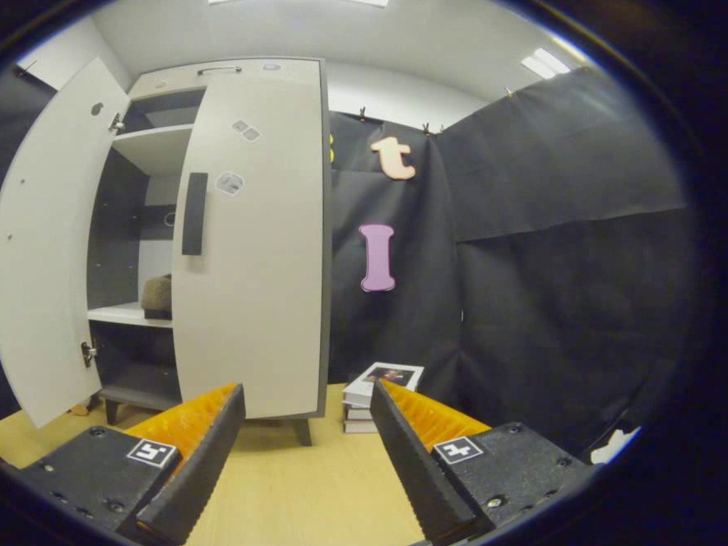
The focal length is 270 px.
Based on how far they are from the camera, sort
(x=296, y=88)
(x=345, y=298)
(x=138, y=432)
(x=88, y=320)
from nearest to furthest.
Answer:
(x=138, y=432)
(x=88, y=320)
(x=296, y=88)
(x=345, y=298)

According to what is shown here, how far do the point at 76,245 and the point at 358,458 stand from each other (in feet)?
2.443

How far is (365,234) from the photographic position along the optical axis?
1.066 metres

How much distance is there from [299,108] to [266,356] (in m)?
0.574

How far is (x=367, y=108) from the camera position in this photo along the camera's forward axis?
3.840ft

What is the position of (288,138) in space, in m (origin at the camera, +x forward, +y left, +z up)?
(0.440, 0.131, 0.302)

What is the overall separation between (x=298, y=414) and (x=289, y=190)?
48.8 cm

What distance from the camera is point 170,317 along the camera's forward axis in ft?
1.168

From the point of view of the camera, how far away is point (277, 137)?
431 millimetres

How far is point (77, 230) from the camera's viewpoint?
0.844ft

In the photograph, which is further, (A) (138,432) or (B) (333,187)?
(B) (333,187)

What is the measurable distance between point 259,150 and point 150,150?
0.318 meters

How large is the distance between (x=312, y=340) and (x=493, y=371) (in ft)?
3.155

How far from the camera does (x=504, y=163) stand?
36.60 inches

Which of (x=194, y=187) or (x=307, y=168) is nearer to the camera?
(x=194, y=187)

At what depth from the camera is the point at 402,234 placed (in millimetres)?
1131

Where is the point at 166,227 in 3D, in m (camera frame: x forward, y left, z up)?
(0.579, 0.544, 0.156)

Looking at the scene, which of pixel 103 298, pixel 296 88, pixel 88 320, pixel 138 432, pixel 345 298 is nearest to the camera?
pixel 138 432

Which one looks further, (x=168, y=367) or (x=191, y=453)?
(x=168, y=367)

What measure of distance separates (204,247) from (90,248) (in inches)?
11.29

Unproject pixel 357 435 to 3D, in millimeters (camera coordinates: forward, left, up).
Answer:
(513, -10, -429)

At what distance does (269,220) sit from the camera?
1.394ft

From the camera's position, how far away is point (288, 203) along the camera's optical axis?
0.440 meters
